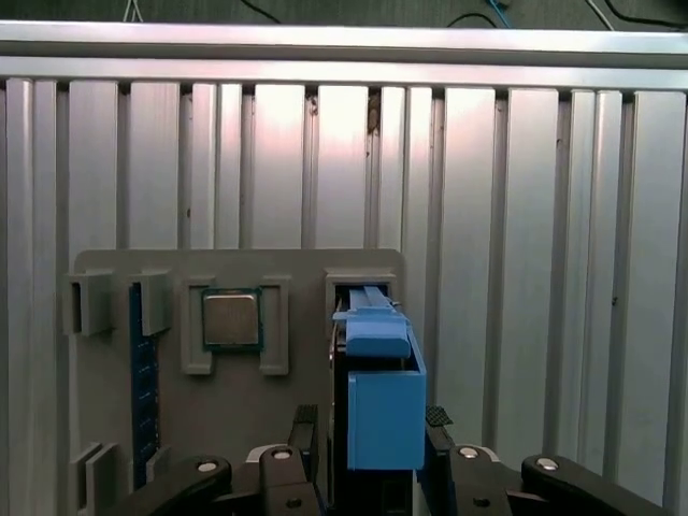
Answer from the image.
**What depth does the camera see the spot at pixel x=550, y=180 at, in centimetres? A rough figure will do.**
It's 27 centimetres away.

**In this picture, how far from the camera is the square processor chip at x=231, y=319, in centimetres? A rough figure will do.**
The camera is 25 centimetres from the square processor chip at x=231, y=319.

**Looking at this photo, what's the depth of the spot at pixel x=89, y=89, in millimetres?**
271 millimetres or so.

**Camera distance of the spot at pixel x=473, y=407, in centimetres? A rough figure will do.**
That's 27 centimetres.

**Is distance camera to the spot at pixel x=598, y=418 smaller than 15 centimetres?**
Nope.

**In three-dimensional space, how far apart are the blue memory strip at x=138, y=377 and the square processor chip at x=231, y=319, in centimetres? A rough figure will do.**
It's about 6 centimetres.

